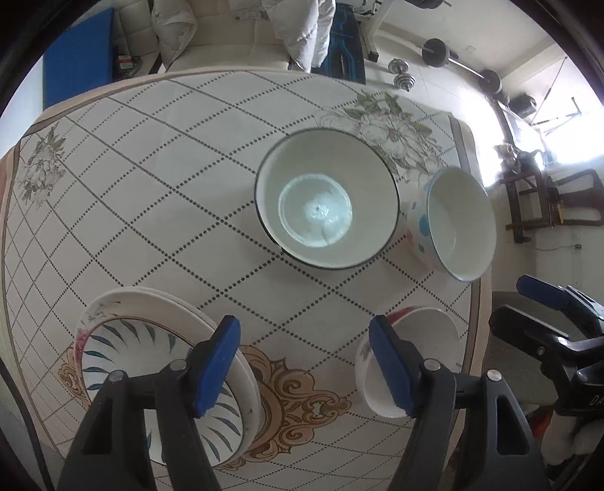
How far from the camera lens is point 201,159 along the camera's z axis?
20.6 cm

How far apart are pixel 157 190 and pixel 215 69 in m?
0.182

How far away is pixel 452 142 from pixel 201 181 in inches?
13.59

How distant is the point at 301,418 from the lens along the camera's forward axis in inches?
8.41

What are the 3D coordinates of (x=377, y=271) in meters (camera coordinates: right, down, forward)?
(0.078, 0.016, 0.234)

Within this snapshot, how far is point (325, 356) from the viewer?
0.221 meters

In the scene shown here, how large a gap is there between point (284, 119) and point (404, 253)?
20.1 cm

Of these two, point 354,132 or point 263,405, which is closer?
point 263,405

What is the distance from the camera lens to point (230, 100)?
0.212 meters

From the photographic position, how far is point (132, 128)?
0.624ft

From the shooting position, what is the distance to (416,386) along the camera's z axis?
61 mm

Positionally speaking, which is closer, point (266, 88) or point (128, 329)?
point (128, 329)

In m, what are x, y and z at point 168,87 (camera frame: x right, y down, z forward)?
(-0.172, -0.216, 0.198)

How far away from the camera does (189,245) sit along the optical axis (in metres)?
0.202

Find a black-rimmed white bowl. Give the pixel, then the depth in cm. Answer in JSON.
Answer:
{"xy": [326, 204], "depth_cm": 22.4}

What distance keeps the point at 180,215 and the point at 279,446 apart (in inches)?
11.09

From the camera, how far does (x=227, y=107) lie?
21.2 centimetres

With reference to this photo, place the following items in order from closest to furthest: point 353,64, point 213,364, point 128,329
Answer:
point 213,364, point 128,329, point 353,64
